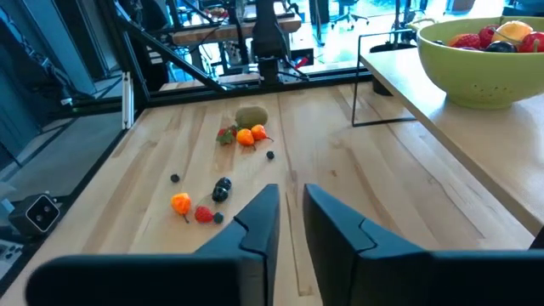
What's the camera depth reading for the brown kiwi located at column 251, row 115? Tell me briefly.
Answer:
585 mm.
What's the camera depth reading for the lime-green bowl located at column 484, row 63? Tell me briefly.
Answer:
238 mm.
What's the camera depth reading for the point at column 102, row 148? Tell me briefly.
Answer:
636 mm.
What's the camera depth reading for the point at column 298, row 236? Tell me briefly.
Answer:
362 mm.
What's the camera depth reading for the point at column 41, row 189? Tell me briefly.
Answer:
523 mm.
What's the camera depth reading for the point at column 44, row 168? Tell me briefly.
Answer:
589 mm.
